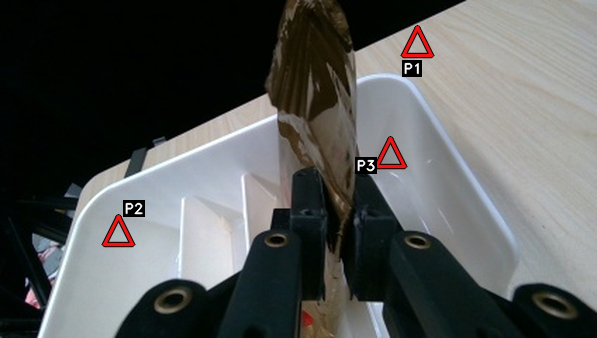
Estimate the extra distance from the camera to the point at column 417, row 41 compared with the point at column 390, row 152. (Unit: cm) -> around 9.7 centimeters
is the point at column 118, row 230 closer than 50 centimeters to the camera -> yes
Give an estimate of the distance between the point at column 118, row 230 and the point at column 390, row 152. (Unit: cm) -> around 21.3 centimeters
